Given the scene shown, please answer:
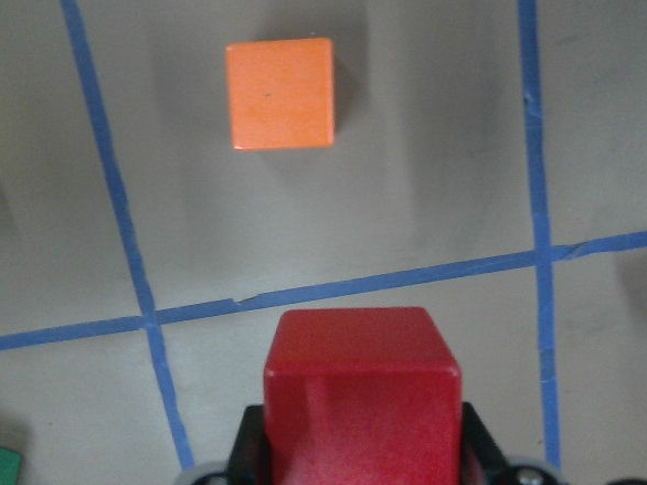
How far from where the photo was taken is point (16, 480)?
353 mm

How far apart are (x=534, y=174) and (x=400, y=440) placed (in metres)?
0.216

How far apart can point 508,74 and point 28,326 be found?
0.328 m

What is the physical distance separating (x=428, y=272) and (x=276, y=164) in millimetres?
112

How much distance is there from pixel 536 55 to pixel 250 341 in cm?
23.6

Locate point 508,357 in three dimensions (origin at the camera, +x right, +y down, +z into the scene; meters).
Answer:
(0.118, 0.073, 0.327)

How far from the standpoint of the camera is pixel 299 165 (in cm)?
29.8

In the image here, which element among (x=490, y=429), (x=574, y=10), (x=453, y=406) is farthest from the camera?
(x=490, y=429)

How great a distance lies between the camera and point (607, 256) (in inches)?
12.18

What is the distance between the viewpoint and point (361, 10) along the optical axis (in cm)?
27.6

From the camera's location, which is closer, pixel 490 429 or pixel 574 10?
pixel 574 10

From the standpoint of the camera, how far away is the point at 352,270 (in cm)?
31.4

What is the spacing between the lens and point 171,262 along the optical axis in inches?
12.36

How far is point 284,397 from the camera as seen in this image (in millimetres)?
128

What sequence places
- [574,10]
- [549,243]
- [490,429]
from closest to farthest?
[574,10] → [549,243] → [490,429]

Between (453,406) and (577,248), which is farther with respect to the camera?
(577,248)

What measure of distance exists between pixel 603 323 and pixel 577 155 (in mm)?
107

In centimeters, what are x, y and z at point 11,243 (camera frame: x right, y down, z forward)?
(-19.1, 0.1, 31.2)

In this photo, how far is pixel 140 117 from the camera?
29.2 cm

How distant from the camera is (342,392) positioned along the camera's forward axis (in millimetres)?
128

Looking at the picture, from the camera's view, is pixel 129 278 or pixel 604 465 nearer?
pixel 129 278

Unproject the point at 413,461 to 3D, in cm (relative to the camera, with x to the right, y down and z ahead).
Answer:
(2.3, 5.5, 13.0)

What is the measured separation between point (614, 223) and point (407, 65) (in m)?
0.153
